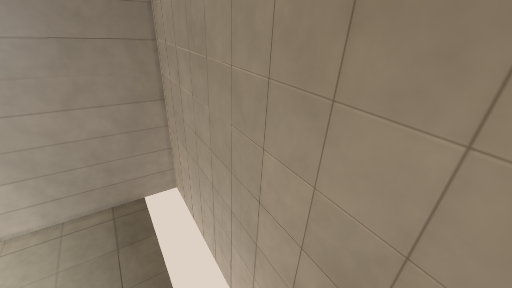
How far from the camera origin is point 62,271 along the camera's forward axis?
1961 mm

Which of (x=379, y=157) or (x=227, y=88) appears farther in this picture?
(x=227, y=88)

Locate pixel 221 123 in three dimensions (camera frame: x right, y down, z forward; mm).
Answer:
(-198, -118, 1300)

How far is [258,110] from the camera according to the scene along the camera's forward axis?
0.94 metres

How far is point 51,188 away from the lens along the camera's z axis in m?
2.23

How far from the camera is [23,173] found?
2062 mm

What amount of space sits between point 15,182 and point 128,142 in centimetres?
96.7

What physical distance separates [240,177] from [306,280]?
56.9cm

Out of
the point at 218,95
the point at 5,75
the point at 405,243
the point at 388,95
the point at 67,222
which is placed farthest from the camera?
the point at 67,222

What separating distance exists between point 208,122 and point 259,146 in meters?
0.60

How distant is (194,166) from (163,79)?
98.8 cm

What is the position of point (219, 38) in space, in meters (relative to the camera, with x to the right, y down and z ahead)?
(-0.177, -0.510, 1.096)

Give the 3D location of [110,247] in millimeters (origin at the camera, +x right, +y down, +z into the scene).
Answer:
(-1405, 999, 2188)

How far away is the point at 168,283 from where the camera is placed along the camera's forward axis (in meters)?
1.92

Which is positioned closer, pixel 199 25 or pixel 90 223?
pixel 199 25

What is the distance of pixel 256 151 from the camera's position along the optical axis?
40.60 inches

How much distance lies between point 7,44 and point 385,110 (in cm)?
253.2

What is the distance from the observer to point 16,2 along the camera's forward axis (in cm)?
162.7

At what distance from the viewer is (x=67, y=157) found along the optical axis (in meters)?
2.20

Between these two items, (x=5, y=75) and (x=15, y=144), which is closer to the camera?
(x=5, y=75)

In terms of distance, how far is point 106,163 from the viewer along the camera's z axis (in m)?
2.42

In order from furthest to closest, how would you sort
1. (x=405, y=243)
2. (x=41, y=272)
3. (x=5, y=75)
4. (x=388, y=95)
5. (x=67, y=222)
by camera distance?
(x=67, y=222)
(x=41, y=272)
(x=5, y=75)
(x=405, y=243)
(x=388, y=95)

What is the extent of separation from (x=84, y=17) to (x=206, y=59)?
1376mm
